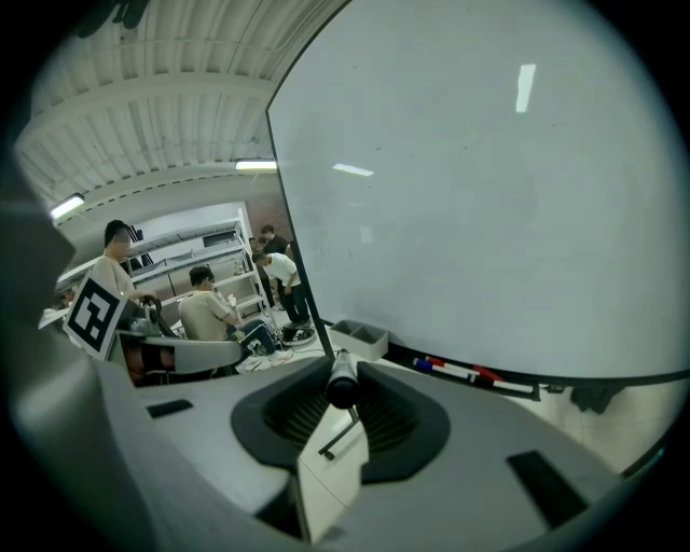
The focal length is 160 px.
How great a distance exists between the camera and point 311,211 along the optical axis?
1.493ft

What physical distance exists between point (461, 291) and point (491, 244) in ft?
0.28

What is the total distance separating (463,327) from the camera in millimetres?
239

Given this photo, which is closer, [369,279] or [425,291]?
[425,291]

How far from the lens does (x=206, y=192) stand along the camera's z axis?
2.50 m

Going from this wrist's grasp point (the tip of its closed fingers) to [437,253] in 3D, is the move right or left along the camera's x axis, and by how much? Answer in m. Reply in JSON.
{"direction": "right", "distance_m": 0.155}

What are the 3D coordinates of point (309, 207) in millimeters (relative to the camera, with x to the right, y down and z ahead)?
(-103, -198, 452)

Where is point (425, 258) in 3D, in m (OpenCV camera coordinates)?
(0.136, -0.028, 0.259)

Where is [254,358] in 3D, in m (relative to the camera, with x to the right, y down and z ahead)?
(-1.105, 1.025, 1.720)

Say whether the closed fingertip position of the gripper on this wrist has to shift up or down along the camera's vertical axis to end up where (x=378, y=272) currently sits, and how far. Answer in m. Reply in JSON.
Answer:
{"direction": "up", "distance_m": 0.059}

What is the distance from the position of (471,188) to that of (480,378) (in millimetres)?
312

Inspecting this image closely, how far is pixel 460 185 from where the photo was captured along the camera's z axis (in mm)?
183

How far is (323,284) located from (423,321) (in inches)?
12.70

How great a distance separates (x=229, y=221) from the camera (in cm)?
239.5

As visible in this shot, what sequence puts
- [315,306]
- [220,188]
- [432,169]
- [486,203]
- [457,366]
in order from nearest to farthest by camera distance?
[486,203], [432,169], [457,366], [315,306], [220,188]

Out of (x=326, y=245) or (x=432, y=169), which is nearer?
(x=432, y=169)

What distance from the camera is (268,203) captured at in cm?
329.2

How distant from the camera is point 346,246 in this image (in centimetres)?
39.1

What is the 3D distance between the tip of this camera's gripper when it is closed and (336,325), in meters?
0.37

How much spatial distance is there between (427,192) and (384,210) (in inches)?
3.40

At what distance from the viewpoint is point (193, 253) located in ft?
8.72

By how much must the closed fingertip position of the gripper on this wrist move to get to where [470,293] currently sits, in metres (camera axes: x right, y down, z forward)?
(0.203, -0.023, 0.111)

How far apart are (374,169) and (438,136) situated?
0.12 meters

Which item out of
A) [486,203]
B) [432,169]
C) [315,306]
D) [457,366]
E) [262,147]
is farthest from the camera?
[262,147]

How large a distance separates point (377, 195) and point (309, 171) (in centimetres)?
24.0

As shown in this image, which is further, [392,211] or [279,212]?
[279,212]

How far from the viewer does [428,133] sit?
18.3 centimetres
